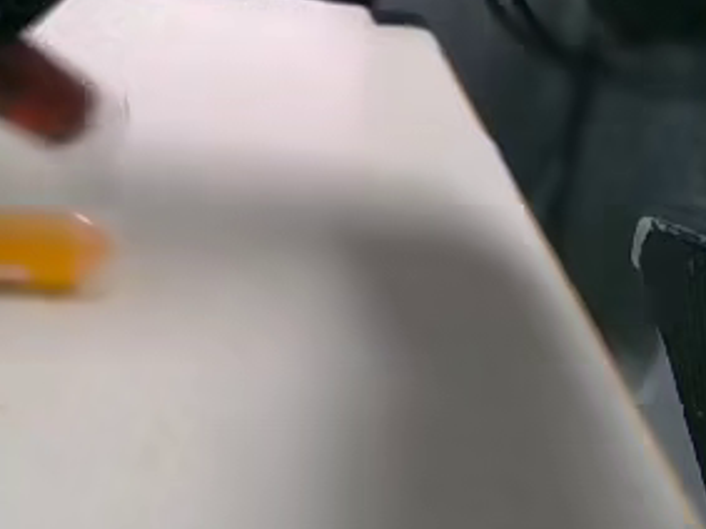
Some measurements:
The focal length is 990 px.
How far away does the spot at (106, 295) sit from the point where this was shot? About 345 mm from the camera.
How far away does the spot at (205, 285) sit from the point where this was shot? About 363 mm from the camera.
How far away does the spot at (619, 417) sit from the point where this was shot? About 344 mm from the camera.
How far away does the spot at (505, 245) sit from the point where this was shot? About 427 mm from the camera.
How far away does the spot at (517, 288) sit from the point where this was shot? About 401 mm from the camera.
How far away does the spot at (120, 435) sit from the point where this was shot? About 292 mm from the camera.
